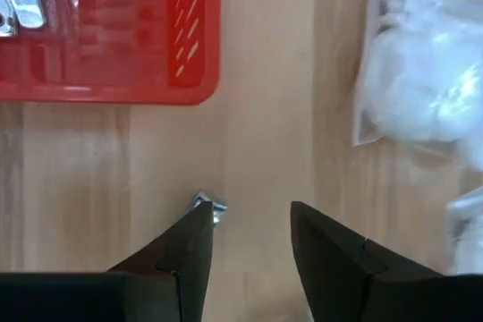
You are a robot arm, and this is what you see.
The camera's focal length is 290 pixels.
how much left or right till im lined up with the white packets seen at (433,72)
[inches] No need to be exact. Spell it out. three inches right
From where this photo was taken, how far away is the white packets seen at (433,72)? [inches] No need to be exact. Spell it out. five inches
